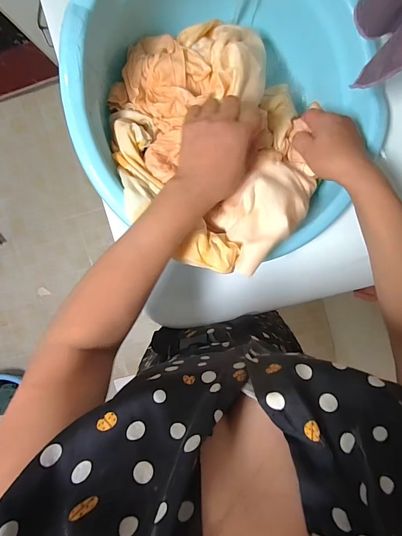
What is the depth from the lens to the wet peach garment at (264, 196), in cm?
39.3
